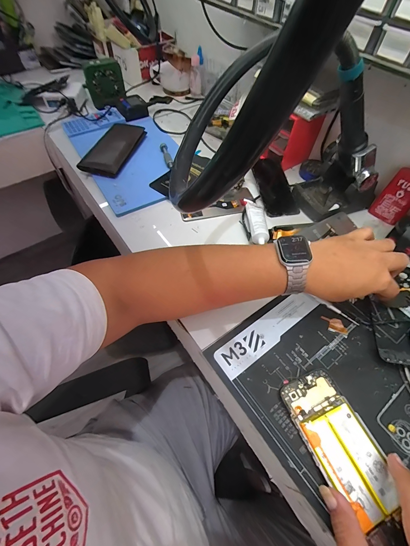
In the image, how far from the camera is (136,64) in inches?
31.27

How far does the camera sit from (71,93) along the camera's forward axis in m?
0.72

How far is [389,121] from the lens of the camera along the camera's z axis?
45.6 cm

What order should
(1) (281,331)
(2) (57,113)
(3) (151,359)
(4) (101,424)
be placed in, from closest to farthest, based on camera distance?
1. (1) (281,331)
2. (4) (101,424)
3. (2) (57,113)
4. (3) (151,359)

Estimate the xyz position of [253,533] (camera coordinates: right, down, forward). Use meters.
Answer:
(0.092, 0.489, 0.474)

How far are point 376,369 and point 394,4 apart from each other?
1.493ft

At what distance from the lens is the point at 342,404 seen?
315 mm

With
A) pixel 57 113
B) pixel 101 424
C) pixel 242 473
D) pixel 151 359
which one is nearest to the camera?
pixel 101 424

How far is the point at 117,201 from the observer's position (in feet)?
1.67

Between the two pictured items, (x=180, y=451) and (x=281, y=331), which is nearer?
(x=281, y=331)

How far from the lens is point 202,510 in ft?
1.39

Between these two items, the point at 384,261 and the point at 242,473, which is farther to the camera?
the point at 242,473

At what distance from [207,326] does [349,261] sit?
210 mm

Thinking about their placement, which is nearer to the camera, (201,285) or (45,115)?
(201,285)

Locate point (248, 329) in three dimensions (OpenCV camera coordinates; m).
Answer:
(0.064, 0.084, 0.372)

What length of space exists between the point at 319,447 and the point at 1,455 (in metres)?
0.30

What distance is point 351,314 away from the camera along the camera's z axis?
0.39 metres

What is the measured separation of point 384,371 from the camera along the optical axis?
34.5 centimetres

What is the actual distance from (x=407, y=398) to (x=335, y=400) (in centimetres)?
9.9

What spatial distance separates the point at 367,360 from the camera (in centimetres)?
35.1

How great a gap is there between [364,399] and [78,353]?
349 mm

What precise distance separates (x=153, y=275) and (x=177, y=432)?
37.7 centimetres

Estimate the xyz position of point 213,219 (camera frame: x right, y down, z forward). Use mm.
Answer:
(17, -106, 498)
